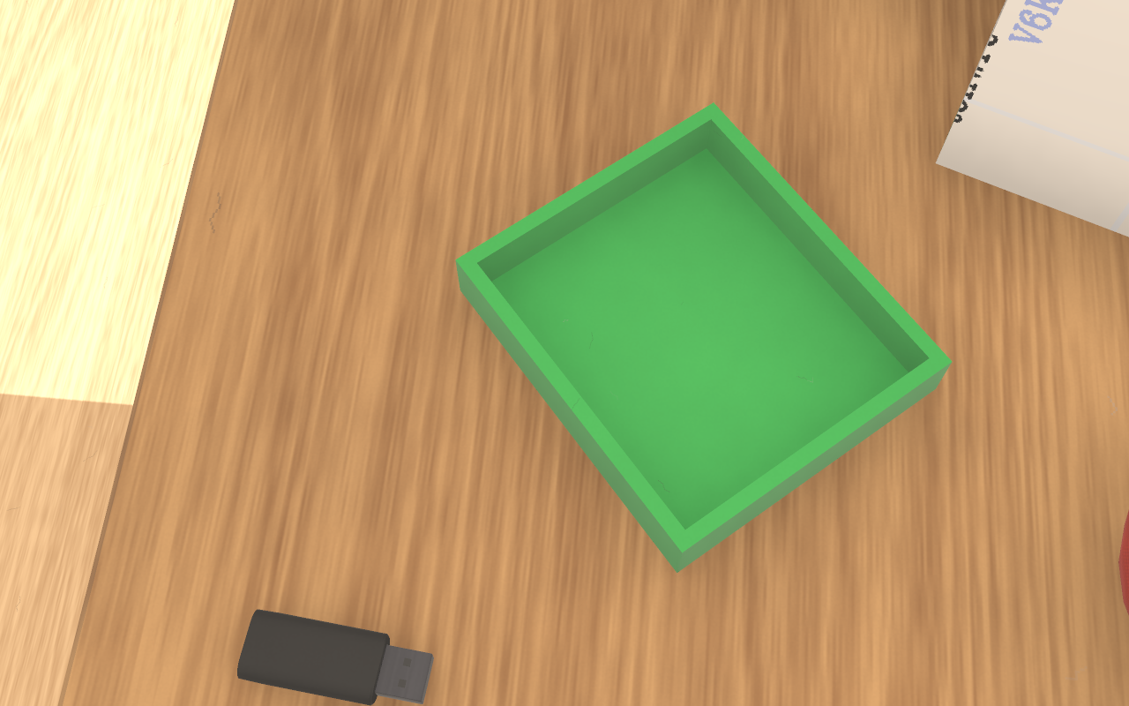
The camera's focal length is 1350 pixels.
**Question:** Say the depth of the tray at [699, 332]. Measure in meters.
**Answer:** 0.379

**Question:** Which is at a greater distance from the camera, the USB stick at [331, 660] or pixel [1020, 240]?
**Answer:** pixel [1020, 240]

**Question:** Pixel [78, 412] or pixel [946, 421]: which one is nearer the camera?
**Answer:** pixel [946, 421]

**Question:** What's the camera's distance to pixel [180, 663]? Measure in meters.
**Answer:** 0.343

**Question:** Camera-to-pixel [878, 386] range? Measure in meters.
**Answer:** 0.372

